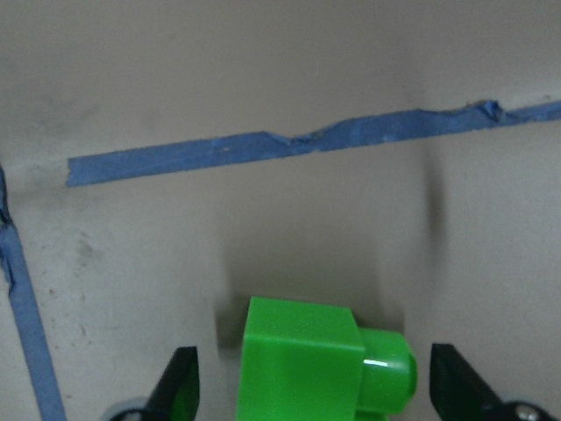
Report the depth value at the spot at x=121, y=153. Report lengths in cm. 14.6
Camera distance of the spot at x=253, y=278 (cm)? 15.4
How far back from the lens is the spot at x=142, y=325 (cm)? 15.8
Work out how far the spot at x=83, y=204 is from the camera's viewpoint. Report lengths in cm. 14.9
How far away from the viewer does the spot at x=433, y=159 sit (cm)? 14.6
